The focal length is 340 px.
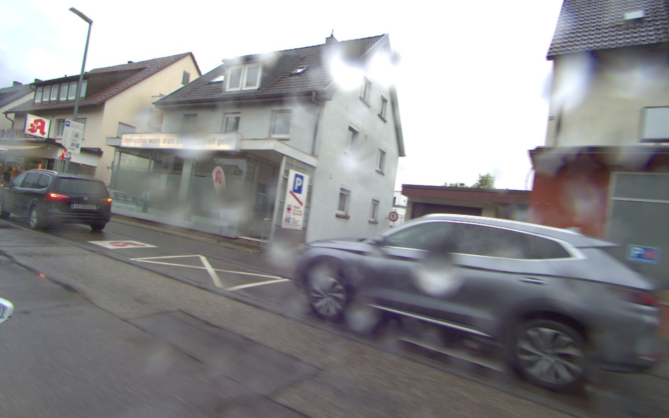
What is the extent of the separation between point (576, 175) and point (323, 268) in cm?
596

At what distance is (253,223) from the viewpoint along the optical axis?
48.1 ft

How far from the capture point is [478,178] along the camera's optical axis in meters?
17.7

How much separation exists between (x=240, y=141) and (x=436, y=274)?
939 cm

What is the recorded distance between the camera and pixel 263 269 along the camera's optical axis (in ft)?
26.6

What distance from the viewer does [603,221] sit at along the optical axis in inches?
278

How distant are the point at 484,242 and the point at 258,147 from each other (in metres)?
8.87

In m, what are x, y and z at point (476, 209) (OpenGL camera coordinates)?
(4.91, 0.29, -12.00)

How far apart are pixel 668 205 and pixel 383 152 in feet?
45.4

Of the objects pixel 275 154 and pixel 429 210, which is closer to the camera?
pixel 275 154

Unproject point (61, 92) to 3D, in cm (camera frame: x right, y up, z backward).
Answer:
(-1938, 851, -2424)

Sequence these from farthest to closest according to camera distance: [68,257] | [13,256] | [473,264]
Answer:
[68,257] > [13,256] > [473,264]

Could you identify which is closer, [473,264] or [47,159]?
[473,264]

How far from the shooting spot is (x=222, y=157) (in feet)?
44.8

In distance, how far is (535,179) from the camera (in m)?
7.79

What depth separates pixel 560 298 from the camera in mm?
3517

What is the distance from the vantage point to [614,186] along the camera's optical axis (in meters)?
6.97

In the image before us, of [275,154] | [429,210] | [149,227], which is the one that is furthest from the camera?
[149,227]

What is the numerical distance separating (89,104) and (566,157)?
80.0ft

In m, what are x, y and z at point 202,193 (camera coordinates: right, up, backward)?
(-5.17, 0.93, -13.35)

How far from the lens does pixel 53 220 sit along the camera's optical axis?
9.85m

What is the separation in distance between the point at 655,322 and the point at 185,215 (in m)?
13.7

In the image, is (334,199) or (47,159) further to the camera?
(47,159)
